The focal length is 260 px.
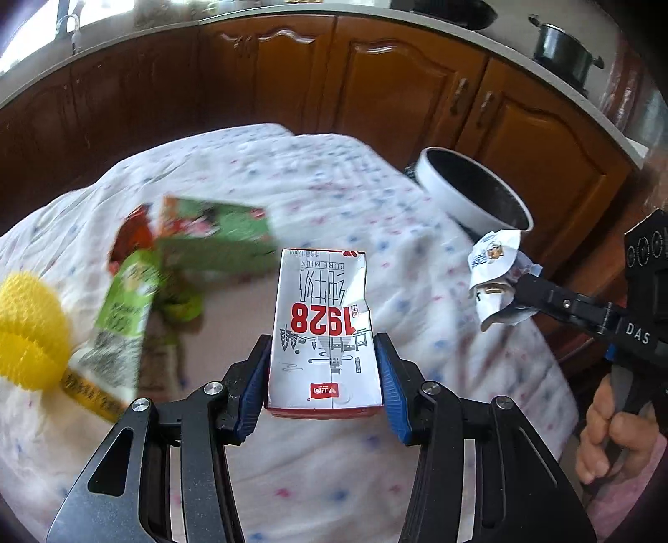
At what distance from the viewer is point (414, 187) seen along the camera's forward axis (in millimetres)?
296

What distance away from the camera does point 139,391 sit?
0.101 meters

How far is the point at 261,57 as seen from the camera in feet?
2.372

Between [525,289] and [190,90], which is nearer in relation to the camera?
[525,289]

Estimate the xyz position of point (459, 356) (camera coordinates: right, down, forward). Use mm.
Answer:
(104, 62, 168)

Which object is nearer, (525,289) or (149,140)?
(525,289)

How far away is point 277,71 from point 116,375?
103.8 cm

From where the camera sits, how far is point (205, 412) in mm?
63

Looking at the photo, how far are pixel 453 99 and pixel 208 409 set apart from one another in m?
0.721

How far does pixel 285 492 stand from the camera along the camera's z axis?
106 millimetres

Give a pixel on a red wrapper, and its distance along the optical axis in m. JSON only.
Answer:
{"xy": [134, 238], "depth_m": 0.152}

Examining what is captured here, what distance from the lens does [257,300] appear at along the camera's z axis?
18.1 cm

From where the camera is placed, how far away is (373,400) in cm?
9.2

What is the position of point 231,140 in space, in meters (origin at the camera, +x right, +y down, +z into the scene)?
(-0.181, -0.269, 0.446)

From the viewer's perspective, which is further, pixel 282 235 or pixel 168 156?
pixel 168 156

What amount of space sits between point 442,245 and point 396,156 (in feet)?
1.848

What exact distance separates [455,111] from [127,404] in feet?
2.496

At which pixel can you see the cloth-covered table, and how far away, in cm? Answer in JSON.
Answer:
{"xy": [292, 180], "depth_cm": 27.4}

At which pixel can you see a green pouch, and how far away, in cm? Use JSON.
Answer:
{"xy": [125, 309], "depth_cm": 12.3}

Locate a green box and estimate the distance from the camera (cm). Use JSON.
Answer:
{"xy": [217, 228], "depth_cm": 15.9}

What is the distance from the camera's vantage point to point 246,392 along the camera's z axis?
7.7 cm
